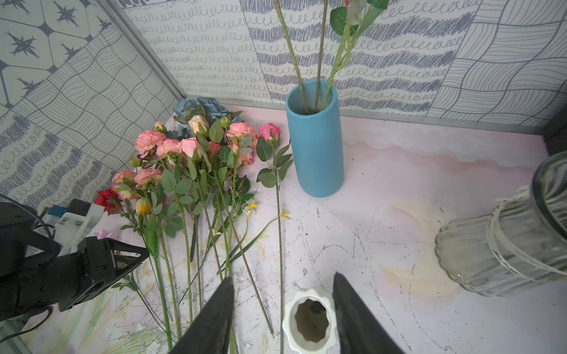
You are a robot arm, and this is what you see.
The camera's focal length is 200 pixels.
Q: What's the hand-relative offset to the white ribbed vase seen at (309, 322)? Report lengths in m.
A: I'd say 0.028m right, 0.124m down and 0.052m forward.
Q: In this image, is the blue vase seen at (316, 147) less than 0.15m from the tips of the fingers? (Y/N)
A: N
